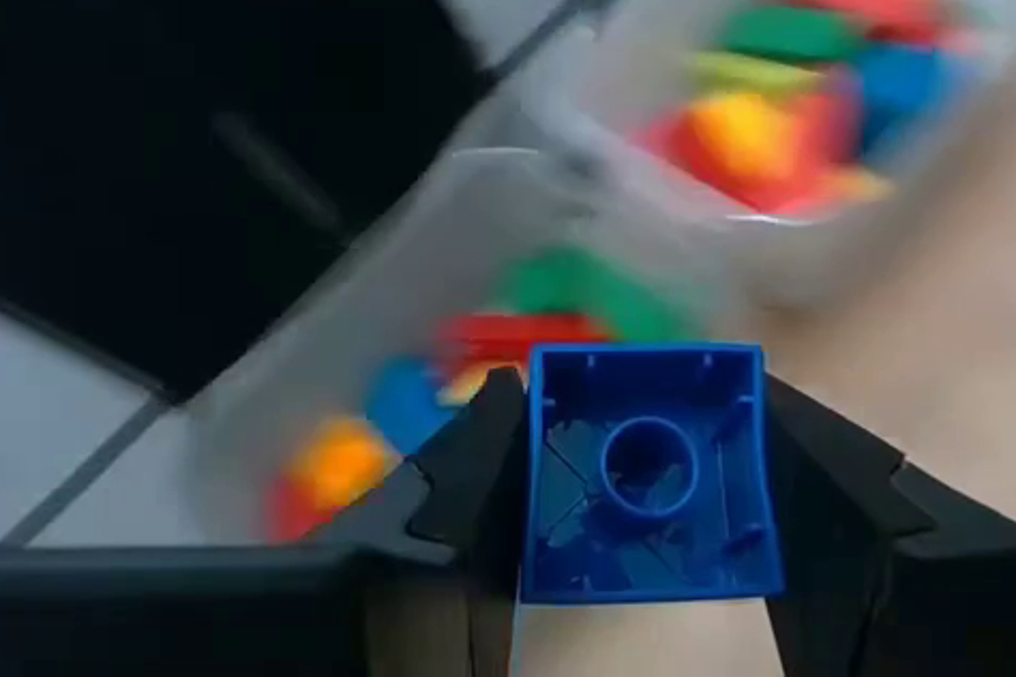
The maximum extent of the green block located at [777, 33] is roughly 7 centimeters.
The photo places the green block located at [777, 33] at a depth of 34 centimeters.
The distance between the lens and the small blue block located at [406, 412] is 31 centimeters.
